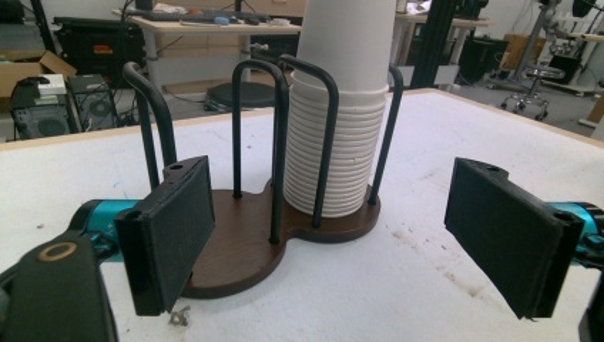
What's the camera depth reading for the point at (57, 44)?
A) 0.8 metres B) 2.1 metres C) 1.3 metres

B

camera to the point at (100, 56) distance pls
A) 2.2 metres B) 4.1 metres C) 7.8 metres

A

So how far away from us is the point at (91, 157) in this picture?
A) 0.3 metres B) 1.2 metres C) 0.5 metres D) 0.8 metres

A

